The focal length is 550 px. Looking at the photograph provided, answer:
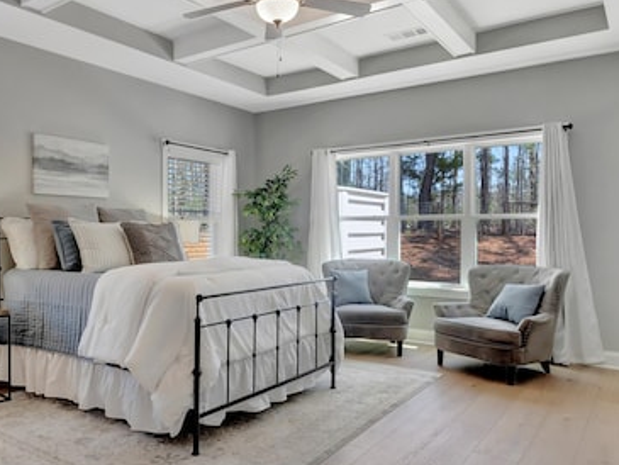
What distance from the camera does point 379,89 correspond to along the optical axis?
6.07 meters

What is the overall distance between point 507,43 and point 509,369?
8.91 feet

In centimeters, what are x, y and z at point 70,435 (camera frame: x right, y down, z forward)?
(-137, 116, 295)

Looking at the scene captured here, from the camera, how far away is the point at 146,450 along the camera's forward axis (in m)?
2.80

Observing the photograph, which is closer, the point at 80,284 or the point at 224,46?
the point at 80,284

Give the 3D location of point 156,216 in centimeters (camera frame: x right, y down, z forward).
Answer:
(-157, -16, 546)

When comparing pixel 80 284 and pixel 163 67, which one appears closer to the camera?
pixel 80 284

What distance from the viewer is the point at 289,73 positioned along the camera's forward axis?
6132 mm

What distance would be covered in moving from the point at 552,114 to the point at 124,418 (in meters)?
4.50

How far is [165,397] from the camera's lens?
2.81 m

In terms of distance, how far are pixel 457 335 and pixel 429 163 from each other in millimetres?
2036

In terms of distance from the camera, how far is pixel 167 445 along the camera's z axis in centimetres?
288

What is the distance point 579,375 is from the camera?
4711mm

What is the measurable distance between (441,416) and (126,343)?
80.3 inches

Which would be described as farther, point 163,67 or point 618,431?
point 163,67

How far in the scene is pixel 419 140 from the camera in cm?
589

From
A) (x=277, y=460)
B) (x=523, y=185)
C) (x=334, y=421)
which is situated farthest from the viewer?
(x=523, y=185)

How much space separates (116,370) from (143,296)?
0.56 m

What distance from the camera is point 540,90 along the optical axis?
5.37 meters

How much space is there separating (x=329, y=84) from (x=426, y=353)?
2913 millimetres

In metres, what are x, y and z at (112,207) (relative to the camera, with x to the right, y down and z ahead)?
(-1.86, -0.23, 4.99)

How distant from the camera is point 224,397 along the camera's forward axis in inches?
123

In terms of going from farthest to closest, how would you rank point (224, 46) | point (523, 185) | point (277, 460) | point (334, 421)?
point (523, 185) > point (224, 46) > point (334, 421) > point (277, 460)
